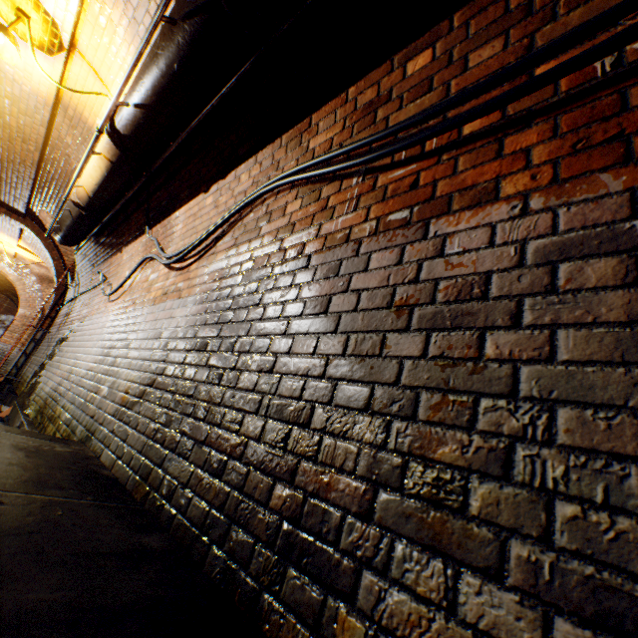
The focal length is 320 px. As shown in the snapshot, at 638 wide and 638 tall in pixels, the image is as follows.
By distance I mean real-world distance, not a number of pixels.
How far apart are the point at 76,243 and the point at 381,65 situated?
6.54 meters

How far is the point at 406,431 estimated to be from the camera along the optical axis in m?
0.89

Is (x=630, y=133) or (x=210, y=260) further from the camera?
(x=210, y=260)

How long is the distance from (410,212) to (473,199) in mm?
245

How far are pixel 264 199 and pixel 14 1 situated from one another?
3894mm

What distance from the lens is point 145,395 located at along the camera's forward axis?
2234mm

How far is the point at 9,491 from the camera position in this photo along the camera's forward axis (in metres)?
1.25

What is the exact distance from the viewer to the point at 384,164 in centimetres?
153

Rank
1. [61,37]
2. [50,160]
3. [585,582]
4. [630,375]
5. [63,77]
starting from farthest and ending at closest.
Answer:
[50,160], [63,77], [61,37], [630,375], [585,582]

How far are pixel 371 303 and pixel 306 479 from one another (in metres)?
0.65

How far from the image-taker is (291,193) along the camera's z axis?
2.07 metres

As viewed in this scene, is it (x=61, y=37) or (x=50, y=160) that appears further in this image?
(x=50, y=160)

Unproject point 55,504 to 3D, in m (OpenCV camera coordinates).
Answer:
(-1.05, 0.74, 1.27)

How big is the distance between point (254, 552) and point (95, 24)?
16.6 feet

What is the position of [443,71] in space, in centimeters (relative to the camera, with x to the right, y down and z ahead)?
(57, -114, 147)

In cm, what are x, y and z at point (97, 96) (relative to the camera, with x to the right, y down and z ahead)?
(-290, -291, 417)

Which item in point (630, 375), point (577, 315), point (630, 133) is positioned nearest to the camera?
point (630, 375)

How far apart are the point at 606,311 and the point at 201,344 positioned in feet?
6.25

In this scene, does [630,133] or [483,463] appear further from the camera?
[630,133]

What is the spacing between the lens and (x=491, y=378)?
808mm

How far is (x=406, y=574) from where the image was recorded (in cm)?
73

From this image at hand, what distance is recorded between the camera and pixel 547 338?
77 cm

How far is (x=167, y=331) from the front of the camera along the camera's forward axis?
2525mm
